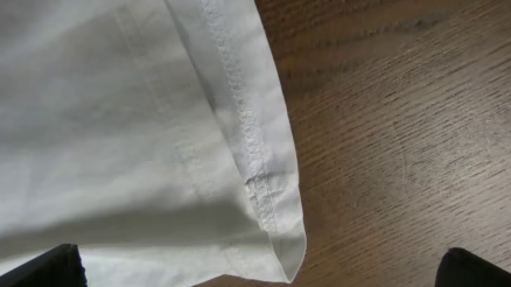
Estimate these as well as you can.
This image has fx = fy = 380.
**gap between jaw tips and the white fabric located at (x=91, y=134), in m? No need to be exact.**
Roughly 0.10 m.

